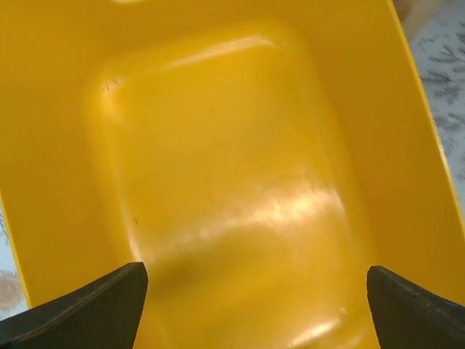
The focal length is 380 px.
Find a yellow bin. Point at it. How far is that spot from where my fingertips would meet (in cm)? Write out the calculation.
Where the fingertips would meet: pixel (255, 273), depth ≈ 14.9 cm
Yellow bin: pixel (421, 138), depth ≈ 19.5 cm
Ahead = object depth − fingertip depth = 19.5 − 14.9 = 4.6 cm
Right of the fingertips ≈ 8.5 cm
Down from the fingertips ≈ -6.4 cm
Distance = √(ahead² + right² + down²) = √(4.6² + 8.5² + (-6.4)²) = 11.6 cm
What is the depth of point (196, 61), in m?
0.296
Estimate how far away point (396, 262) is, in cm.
25.8
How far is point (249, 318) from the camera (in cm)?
29.1
